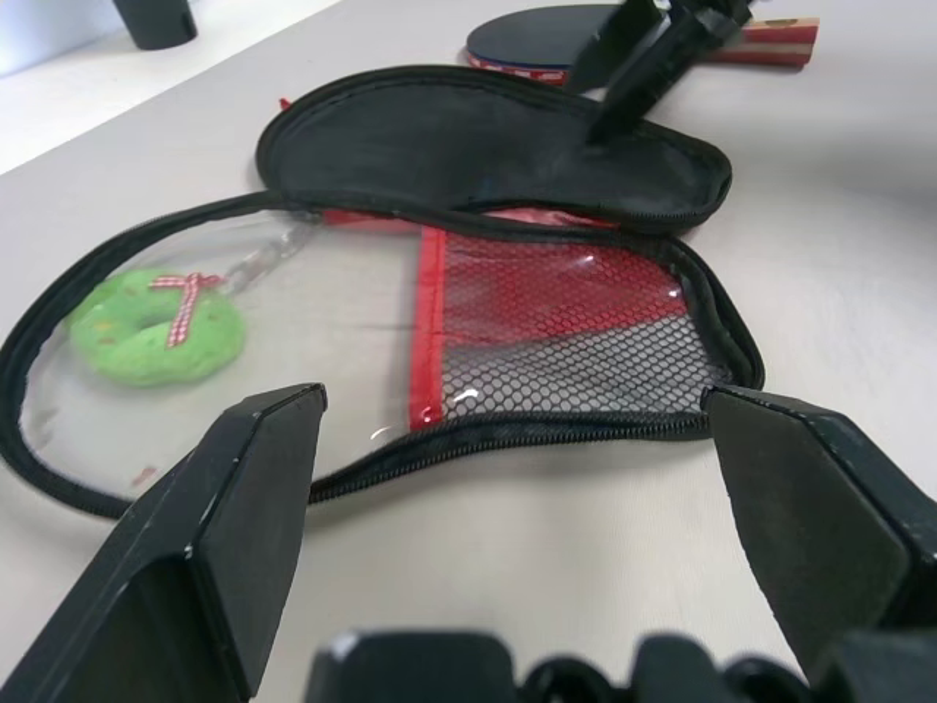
1. Spin the picture half a turn in its own plane. Which side of the fuzzy green charm at (122, 328) is the table tennis paddle at (529, 50) on then, left or right? Answer in JSON.
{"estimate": "left"}
2. Trading the positions of the table tennis paddle at (529, 50) and the fuzzy green charm at (122, 328), which of them, the table tennis paddle at (529, 50) or the fuzzy green charm at (122, 328), moves to the right? Answer in JSON.
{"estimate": "the fuzzy green charm"}
3. If a printer prints this photo starting from its bottom edge, which of the fuzzy green charm at (122, 328) or the table tennis paddle at (529, 50) gets printed first? Answer in JSON.
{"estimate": "the fuzzy green charm"}
